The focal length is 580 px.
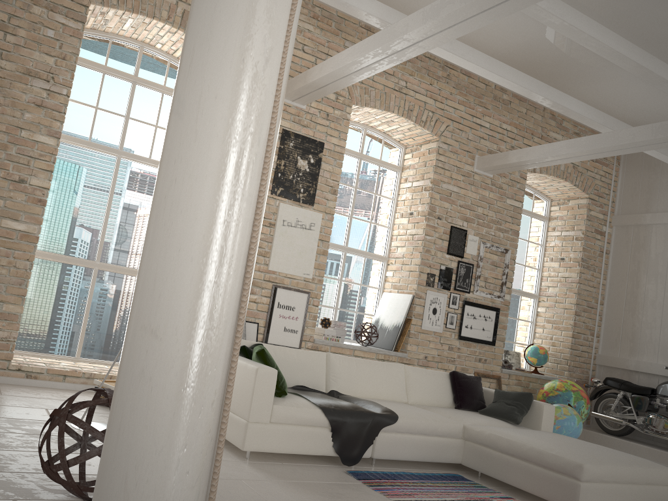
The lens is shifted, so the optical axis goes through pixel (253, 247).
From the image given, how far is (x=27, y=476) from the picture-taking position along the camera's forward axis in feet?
10.0

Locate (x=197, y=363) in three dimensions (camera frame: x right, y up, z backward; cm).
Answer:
(-11, -22, -110)

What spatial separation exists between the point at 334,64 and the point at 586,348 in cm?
648

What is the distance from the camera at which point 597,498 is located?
414 cm

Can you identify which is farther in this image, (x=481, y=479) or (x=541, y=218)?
(x=541, y=218)

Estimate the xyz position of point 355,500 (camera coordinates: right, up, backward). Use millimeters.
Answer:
(641, -1596, -3677)

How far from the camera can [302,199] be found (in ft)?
22.2

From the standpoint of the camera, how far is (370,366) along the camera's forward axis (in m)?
5.58

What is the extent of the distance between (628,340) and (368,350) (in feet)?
15.1

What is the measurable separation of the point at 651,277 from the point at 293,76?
250 inches

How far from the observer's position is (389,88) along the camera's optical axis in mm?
7402

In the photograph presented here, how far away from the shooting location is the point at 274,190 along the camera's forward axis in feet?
21.7

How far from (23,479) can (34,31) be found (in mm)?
4175

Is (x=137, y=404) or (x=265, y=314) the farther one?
(x=265, y=314)

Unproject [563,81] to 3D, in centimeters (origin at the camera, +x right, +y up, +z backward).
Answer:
(415, 223, -779)

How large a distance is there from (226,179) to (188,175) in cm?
7

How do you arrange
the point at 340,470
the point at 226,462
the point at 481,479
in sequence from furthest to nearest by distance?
the point at 481,479, the point at 340,470, the point at 226,462

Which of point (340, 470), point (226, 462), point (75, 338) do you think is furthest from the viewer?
point (75, 338)

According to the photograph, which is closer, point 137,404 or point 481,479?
point 137,404

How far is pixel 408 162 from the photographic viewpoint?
26.9 feet

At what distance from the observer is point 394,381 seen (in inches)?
222

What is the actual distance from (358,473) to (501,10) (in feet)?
11.6

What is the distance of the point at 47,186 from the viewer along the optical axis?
18.1 feet
